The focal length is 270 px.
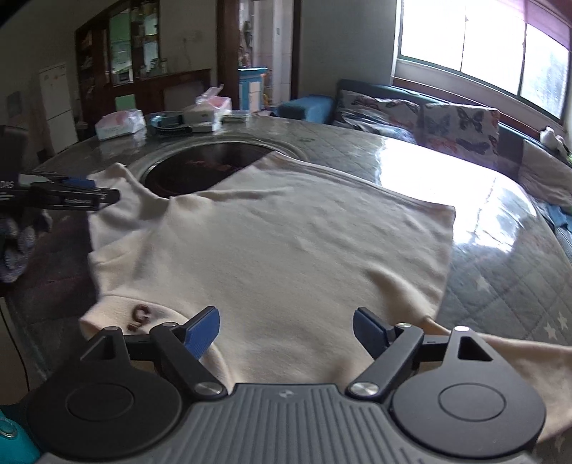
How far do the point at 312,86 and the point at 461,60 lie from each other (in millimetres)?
1636

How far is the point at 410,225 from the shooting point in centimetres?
26.4

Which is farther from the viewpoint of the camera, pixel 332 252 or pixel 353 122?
pixel 353 122

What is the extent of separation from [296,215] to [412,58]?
2.802m

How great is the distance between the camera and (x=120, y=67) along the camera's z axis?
3.025 metres

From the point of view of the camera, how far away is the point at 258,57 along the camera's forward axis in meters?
3.570

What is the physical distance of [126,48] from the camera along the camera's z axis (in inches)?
114.11

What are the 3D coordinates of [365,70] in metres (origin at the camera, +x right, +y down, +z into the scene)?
(0.622, -1.405, 1.693)

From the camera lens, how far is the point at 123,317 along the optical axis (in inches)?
6.06

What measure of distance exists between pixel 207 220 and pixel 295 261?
0.105 meters

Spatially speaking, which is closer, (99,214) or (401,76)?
(99,214)

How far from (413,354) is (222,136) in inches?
21.25

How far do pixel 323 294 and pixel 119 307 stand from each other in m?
0.149

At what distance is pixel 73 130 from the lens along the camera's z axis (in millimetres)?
2822

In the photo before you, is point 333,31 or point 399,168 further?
point 333,31

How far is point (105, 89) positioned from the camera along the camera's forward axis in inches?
111.61

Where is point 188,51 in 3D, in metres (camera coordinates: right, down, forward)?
(-1.013, -2.025, 2.047)

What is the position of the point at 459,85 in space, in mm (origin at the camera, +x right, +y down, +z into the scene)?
(1673, -1568, 1798)

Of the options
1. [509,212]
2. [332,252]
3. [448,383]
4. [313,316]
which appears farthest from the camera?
[509,212]

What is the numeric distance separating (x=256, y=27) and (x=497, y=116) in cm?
377.5

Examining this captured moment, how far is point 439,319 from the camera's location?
17.9 centimetres

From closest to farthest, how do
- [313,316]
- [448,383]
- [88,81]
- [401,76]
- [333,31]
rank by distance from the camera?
[448,383], [313,316], [333,31], [401,76], [88,81]

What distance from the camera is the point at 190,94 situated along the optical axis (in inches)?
88.25
